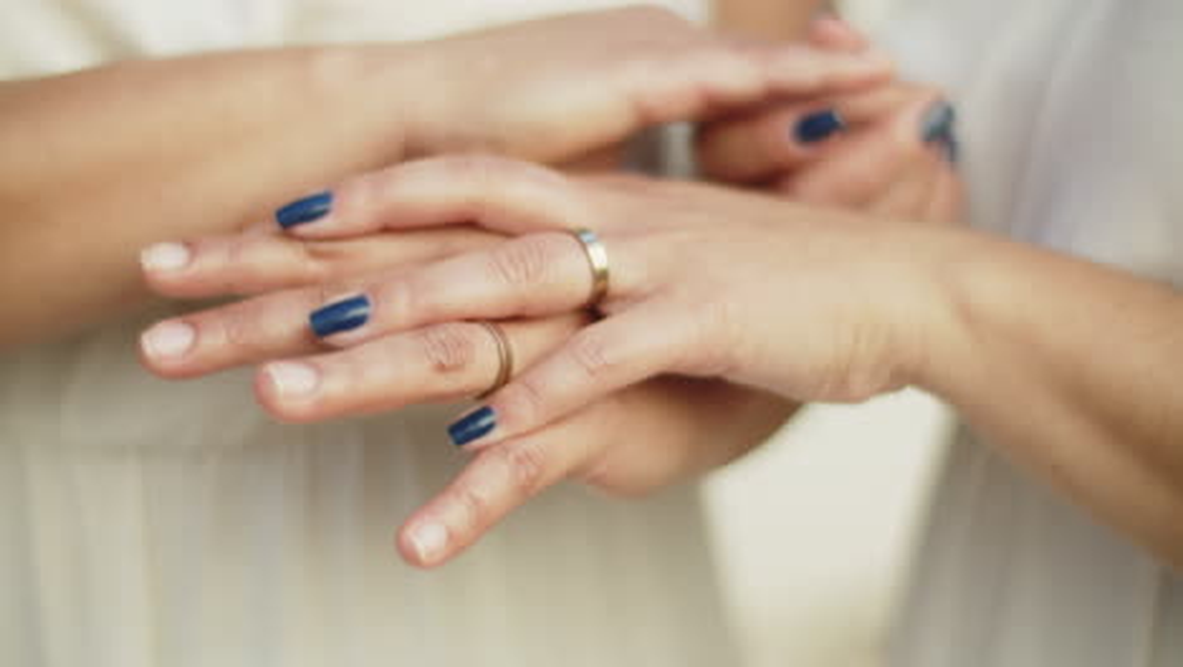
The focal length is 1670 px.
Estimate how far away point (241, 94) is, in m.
0.429
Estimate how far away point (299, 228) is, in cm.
42.0
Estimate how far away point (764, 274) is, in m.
0.429
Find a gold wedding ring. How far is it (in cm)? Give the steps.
Position in the image: (595, 264)
Edges: (585, 228), (600, 301)
Span in the image = √((600 - 585)² + (301 - 228)²) = 75 px
Actual span ≈ 1.9 cm
Depth = focal length · actual span / span in the image = 1670 · 1.9 / 75 = 42.3 cm
